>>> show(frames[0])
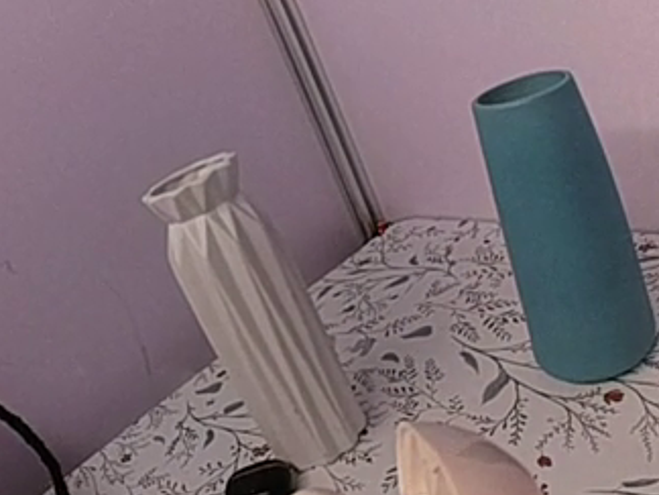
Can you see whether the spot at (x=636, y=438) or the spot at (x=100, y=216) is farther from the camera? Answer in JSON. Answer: {"result": "spot at (x=100, y=216)"}
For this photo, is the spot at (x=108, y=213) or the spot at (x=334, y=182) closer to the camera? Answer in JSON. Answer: {"result": "spot at (x=108, y=213)"}
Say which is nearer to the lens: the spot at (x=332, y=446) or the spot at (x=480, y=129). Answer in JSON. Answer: {"result": "spot at (x=480, y=129)"}
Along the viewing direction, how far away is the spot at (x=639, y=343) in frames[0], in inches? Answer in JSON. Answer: {"result_in": 18.2}
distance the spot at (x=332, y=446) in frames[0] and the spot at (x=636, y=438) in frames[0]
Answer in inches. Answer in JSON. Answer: {"result_in": 8.9}
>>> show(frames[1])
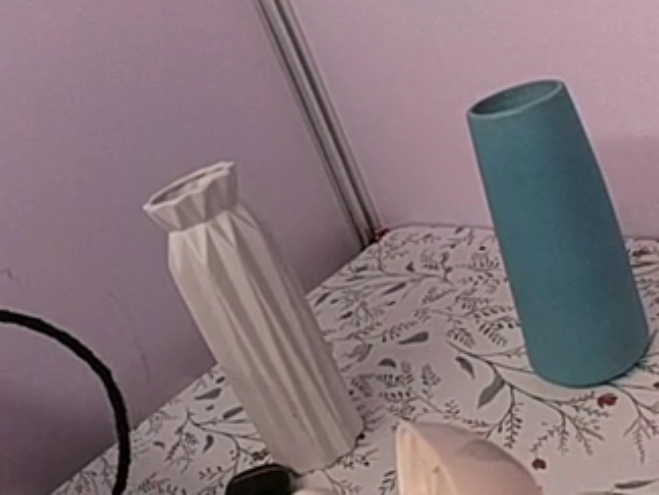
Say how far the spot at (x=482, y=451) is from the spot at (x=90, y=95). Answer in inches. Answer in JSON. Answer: {"result_in": 29.2}
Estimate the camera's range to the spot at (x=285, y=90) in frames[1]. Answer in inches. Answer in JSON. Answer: {"result_in": 35.2}
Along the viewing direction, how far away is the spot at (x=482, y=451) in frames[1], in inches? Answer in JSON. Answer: {"result_in": 3.2}
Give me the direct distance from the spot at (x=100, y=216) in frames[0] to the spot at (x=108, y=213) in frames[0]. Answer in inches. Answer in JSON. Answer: {"result_in": 0.4}
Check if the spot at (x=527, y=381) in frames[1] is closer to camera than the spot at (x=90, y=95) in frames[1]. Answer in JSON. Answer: {"result": true}
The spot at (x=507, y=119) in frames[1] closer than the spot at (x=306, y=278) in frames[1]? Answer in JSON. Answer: {"result": true}
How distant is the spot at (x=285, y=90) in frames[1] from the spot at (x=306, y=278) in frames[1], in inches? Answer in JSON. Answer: {"result_in": 9.8}
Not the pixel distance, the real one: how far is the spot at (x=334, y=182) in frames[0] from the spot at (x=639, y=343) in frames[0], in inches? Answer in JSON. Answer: {"result_in": 21.5}
